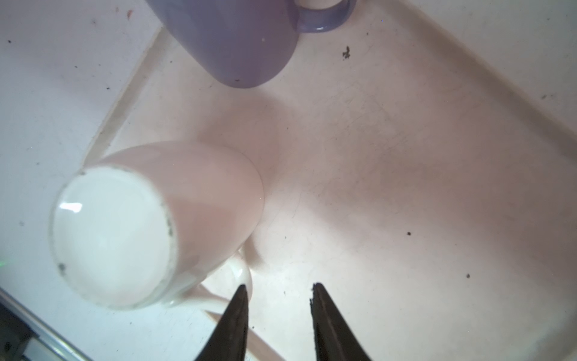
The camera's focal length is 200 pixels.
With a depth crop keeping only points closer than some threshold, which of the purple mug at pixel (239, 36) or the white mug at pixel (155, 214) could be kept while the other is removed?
The white mug.
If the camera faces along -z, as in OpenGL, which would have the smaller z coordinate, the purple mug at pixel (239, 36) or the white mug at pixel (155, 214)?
The purple mug.
